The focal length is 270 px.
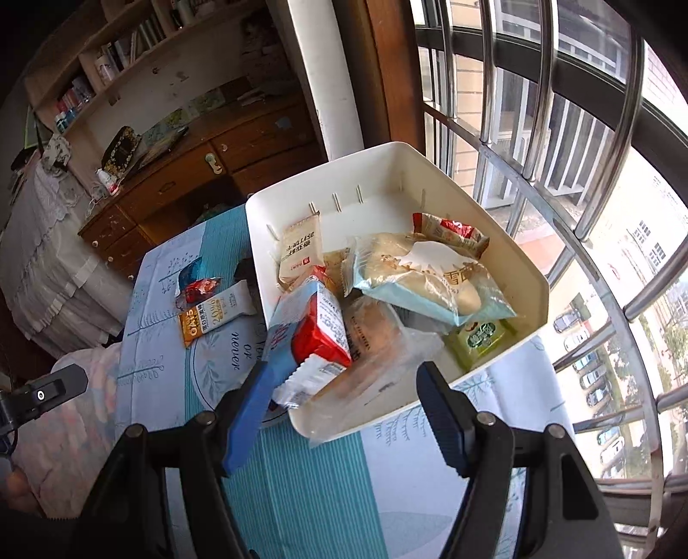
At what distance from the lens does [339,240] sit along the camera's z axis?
369 mm

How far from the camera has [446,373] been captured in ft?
0.817

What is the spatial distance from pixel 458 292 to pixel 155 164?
1046 millimetres

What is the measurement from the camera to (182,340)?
13.44 inches

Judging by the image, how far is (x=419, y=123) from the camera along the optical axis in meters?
0.535

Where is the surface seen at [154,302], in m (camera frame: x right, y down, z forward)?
(-0.357, 0.012, 0.401)

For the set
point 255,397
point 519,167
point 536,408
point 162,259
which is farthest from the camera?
point 162,259

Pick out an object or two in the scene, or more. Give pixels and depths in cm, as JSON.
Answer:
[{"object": "pale bread bag", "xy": [425, 275], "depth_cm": 20.0}, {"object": "white bin", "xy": [507, 241], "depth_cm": 21.7}, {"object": "red candy", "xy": [199, 288], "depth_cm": 33.9}]

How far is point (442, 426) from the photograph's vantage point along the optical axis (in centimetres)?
7.9

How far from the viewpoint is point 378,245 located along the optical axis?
0.242 metres

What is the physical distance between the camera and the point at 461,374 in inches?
9.61

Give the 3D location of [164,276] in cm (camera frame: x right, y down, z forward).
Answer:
(-35.3, -3.9, 42.9)

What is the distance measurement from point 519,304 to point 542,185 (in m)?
0.193

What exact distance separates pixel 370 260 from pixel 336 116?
0.530 meters

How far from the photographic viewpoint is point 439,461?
0.208m

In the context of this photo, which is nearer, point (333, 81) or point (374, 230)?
point (374, 230)

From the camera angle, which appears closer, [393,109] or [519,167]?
[519,167]

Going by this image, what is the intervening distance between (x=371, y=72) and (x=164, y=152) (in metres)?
0.759
